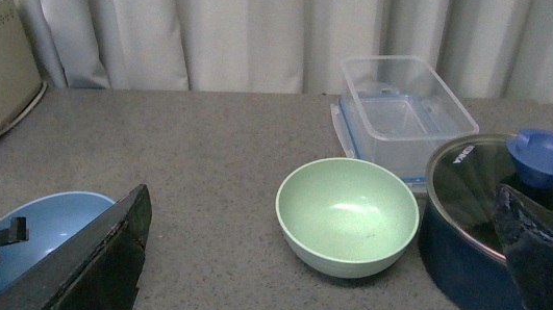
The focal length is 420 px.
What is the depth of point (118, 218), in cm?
8.4
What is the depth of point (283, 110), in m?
0.644
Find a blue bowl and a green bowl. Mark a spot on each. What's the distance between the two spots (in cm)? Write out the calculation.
Blue bowl: pixel (55, 216), depth ≈ 40.8 cm
Green bowl: pixel (347, 213), depth ≈ 44.0 cm
Gap in the image plane ≈ 29.4 cm
Depth gap = 44.0 − 40.8 = 3.2 cm
Straight-line distance = √(gap in the image plane² + depth gap²) = √(29.4² + 3.2²) = 29.6 cm
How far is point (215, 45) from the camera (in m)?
0.651
